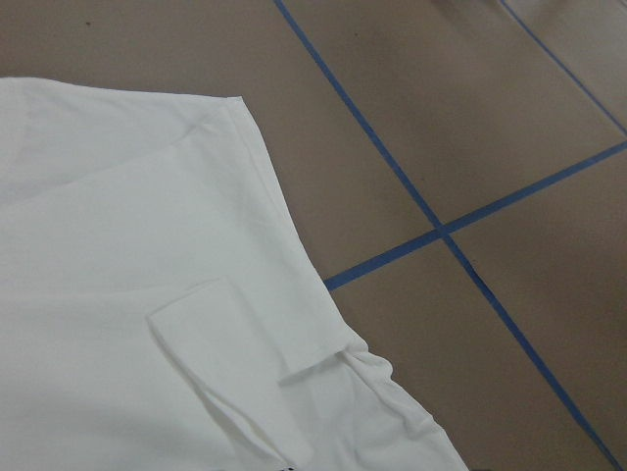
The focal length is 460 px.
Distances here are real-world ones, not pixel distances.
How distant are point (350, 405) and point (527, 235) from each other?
0.271 m

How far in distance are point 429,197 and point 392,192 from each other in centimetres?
4.0

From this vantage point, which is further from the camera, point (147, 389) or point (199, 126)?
point (199, 126)

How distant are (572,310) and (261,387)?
30.9 cm

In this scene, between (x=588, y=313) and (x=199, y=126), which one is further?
(x=588, y=313)

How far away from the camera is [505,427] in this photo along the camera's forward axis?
0.348m

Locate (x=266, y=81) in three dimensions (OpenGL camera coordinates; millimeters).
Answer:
(-48, 158, -461)

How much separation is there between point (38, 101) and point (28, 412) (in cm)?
24.3

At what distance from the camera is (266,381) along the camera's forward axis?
305 millimetres

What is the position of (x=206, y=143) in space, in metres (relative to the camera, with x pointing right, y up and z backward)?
(-0.094, 0.082, -0.396)

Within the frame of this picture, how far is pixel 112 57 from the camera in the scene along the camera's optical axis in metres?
0.415

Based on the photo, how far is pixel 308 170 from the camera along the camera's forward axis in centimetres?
41.9

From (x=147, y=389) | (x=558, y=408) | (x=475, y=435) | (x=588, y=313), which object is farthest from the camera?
(x=588, y=313)

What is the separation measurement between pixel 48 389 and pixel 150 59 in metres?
0.303

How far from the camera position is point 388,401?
1.047ft

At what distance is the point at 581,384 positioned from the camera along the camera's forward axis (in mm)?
390

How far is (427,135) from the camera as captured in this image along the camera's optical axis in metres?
0.495

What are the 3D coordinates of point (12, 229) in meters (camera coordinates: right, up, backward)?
(-0.206, 0.006, -0.311)

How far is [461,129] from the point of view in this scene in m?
0.519

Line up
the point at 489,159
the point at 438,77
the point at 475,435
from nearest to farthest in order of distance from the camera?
the point at 475,435, the point at 489,159, the point at 438,77

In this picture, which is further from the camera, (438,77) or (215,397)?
(438,77)

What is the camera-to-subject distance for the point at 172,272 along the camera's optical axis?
0.328m

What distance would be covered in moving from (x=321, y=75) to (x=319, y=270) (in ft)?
0.776
